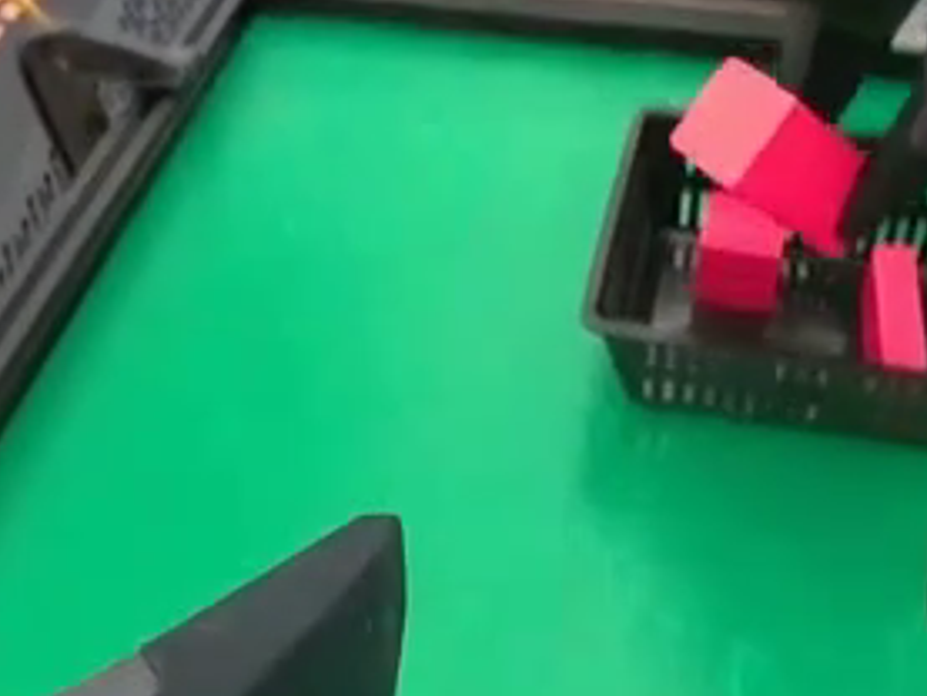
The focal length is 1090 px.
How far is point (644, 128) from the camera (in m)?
0.389
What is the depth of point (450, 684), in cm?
32.0
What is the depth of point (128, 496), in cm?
36.0
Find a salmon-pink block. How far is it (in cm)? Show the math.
Pixel: (737, 242)
Endpoints: (697, 249), (780, 257)
Size in the image = √((780 − 697)² + (257 − 249)²) = 83 px
Real size ≈ 2.8 cm
Depth = focal length × real size / size in the image = 1090 × 2.8 / 83 = 36.8 cm
